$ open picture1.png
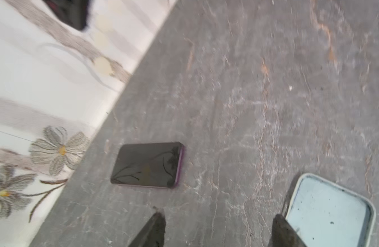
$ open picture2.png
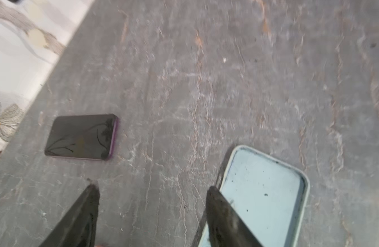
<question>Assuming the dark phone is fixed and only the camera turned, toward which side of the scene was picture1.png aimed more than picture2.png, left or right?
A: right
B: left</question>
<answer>B</answer>
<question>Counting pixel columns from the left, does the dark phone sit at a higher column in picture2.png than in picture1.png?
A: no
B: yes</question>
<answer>A</answer>
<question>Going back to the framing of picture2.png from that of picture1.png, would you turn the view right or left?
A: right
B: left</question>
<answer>A</answer>
